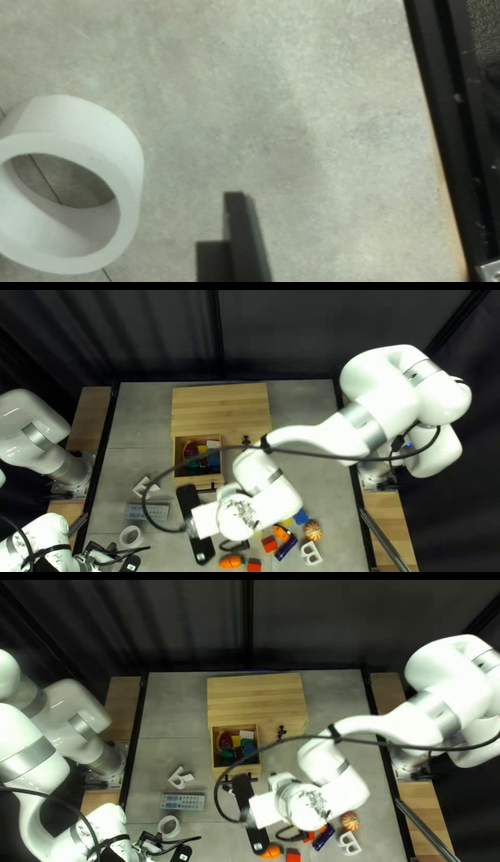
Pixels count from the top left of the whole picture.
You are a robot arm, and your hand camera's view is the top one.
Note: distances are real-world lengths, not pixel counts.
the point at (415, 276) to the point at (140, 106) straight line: 16.2 cm
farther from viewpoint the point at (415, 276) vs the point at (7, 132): The point at (415, 276)
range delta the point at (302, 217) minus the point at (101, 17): 4.7 cm
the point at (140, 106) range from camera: 24.8 cm
